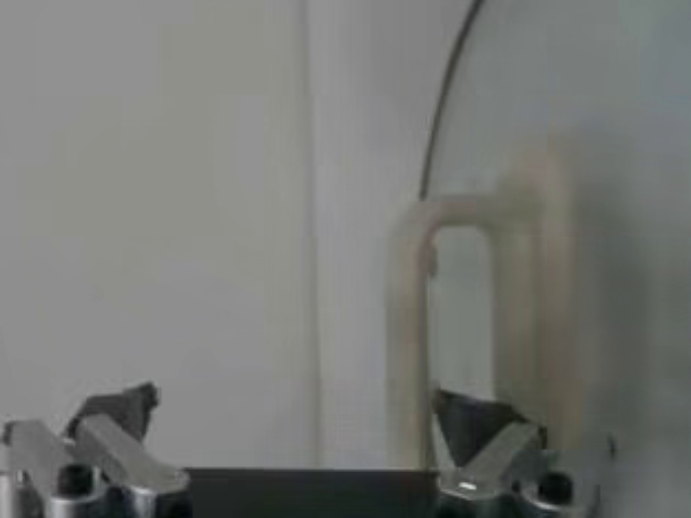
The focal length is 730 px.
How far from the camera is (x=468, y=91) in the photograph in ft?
0.999

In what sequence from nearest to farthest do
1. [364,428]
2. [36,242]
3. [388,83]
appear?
1. [388,83]
2. [364,428]
3. [36,242]

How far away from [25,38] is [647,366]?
0.466 m

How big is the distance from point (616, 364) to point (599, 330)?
0.46 inches

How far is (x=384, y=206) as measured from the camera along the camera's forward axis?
40.8 centimetres

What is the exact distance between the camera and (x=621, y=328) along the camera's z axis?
0.768ft

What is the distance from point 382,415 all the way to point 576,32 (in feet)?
0.841

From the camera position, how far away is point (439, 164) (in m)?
0.333

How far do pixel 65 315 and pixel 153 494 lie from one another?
39.8cm

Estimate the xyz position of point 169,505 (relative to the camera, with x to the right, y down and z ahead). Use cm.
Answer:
(-3.6, 5.1, 14.9)

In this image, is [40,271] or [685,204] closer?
[685,204]

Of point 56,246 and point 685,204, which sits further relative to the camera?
point 56,246

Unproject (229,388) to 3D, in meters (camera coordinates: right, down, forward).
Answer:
(-0.087, 0.095, 0.537)

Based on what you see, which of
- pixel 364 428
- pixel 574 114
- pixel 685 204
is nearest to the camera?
pixel 685 204

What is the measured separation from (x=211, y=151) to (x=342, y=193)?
11.8cm

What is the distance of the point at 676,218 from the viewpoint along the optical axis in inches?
8.00

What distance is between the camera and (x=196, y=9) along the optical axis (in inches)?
20.81

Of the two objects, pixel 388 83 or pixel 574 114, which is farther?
pixel 388 83

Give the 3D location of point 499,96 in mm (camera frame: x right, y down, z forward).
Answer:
(58, -62, 282)

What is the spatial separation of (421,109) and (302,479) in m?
0.223

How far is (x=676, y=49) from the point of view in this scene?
0.649 ft

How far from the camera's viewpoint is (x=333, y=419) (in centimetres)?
52.3

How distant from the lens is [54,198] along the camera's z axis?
19.94 inches
